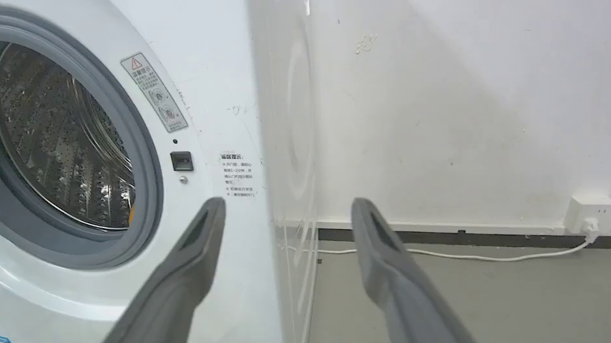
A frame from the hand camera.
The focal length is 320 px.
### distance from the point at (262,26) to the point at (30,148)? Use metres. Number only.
0.470

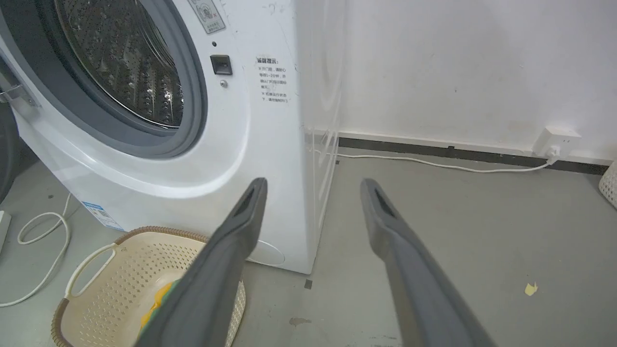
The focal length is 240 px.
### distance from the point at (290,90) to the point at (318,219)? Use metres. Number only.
0.343

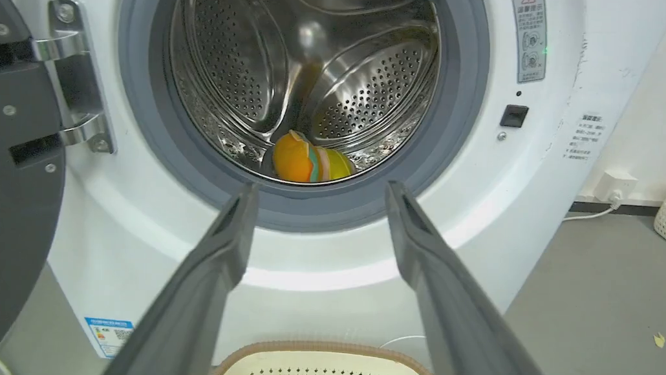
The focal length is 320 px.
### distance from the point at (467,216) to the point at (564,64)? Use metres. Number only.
0.182

